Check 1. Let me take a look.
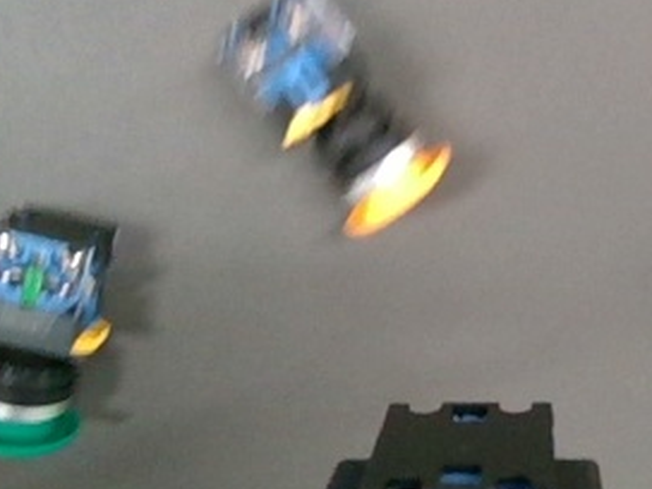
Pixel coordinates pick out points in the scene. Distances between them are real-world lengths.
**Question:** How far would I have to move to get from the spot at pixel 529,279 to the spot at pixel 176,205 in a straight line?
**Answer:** 12.6 centimeters

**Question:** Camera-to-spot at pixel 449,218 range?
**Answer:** 32.7 centimeters

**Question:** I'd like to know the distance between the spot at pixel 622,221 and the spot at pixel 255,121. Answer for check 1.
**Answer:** 13.3 centimeters

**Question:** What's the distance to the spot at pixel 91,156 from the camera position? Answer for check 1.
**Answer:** 33.2 centimeters

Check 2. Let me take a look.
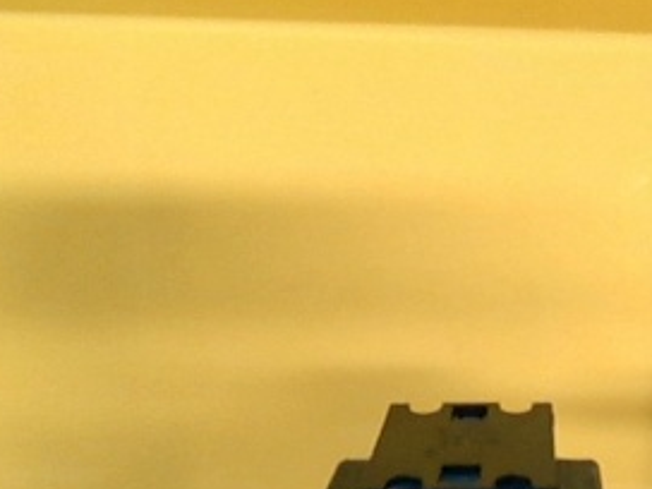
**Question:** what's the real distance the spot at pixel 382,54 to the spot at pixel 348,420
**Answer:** 9.1 centimeters

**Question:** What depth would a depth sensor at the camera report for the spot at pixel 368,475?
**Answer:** 13.6 centimeters

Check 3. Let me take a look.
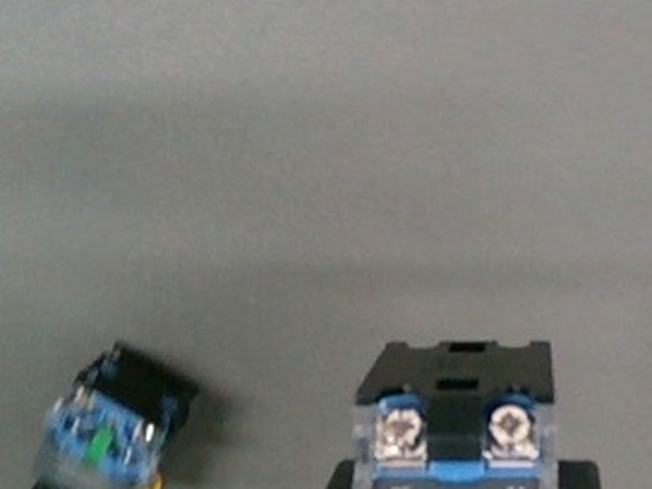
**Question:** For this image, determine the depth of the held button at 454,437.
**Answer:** 12.7 centimeters

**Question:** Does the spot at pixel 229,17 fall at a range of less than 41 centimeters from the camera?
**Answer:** yes

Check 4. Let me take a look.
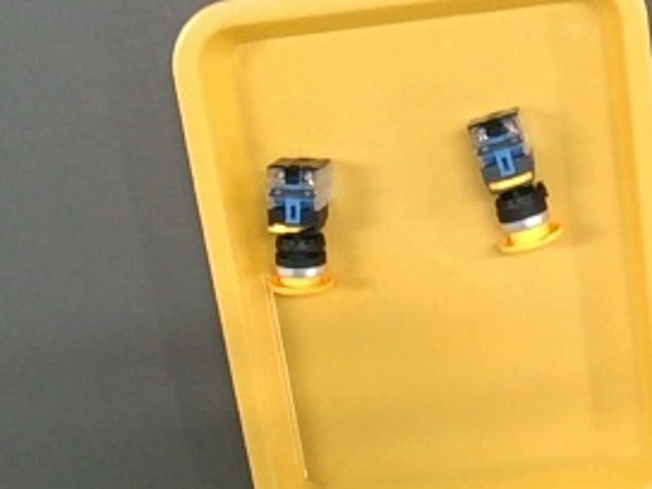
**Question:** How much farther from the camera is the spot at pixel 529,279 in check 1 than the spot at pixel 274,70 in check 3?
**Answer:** 5.0 centimeters

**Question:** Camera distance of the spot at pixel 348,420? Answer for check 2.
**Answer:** 23.8 centimeters

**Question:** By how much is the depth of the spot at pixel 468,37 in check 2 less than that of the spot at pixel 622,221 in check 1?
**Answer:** 11.0 centimeters

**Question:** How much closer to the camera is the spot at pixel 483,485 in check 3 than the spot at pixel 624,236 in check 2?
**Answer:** 8.7 centimeters

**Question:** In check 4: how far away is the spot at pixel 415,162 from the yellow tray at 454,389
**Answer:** 14.6 centimeters

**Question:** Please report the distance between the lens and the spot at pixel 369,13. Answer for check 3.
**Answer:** 26.7 centimeters

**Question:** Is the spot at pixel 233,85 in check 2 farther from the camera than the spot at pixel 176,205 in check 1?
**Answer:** no

